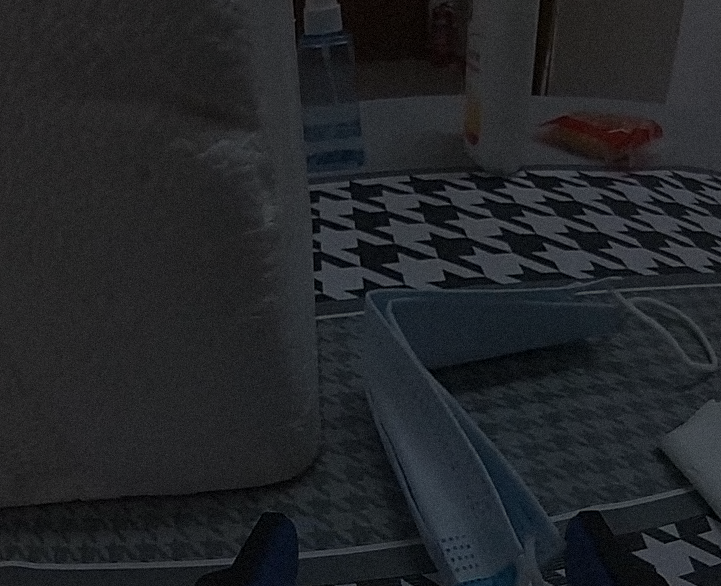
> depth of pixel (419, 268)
24.4 cm
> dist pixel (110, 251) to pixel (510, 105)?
25.3 cm
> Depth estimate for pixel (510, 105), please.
29.2 cm
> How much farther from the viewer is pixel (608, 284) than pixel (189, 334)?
11.1 cm
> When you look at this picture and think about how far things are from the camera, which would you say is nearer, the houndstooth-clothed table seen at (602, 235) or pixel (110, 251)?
pixel (110, 251)
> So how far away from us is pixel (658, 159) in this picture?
34.1 cm
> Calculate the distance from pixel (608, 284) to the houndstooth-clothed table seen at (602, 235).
4.4 cm
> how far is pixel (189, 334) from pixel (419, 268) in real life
14.4 cm
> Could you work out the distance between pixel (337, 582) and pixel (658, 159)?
35.2 cm
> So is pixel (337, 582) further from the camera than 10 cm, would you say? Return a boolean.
true
